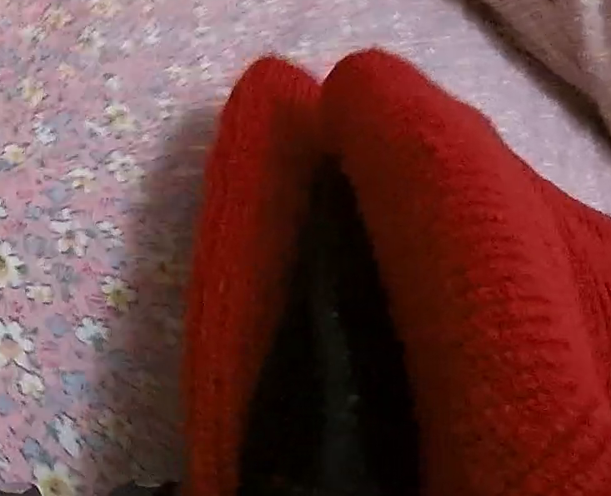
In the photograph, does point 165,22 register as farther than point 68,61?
Yes

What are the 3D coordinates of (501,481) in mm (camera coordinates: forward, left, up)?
(82, -27, -34)

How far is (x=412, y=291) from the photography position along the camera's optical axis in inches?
4.16

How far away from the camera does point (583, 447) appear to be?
0.081 meters

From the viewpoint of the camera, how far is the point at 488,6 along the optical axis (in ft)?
1.488

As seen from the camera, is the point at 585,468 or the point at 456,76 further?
the point at 456,76

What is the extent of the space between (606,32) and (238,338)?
45.7 cm

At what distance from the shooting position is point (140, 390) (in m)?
0.152

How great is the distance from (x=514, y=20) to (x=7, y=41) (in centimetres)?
39.9

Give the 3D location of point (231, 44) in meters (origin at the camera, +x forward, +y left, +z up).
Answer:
(0.245, 0.033, 0.082)

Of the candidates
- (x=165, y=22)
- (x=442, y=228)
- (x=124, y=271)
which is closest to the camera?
(x=442, y=228)

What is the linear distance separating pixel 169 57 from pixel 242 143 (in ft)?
0.284

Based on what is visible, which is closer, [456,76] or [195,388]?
[195,388]

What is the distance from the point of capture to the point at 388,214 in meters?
0.116

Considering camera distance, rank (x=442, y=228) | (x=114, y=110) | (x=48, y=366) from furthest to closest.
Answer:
(x=114, y=110), (x=48, y=366), (x=442, y=228)

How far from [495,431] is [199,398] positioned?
57 mm

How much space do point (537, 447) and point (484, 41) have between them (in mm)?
417

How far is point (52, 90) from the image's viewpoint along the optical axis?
17.5 cm

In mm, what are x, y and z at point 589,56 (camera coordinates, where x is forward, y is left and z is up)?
(461, -226, 164)

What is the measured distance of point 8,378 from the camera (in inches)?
5.11

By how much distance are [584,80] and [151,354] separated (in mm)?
468

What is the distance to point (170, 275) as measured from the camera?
175mm

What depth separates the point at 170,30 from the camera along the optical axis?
0.224 metres
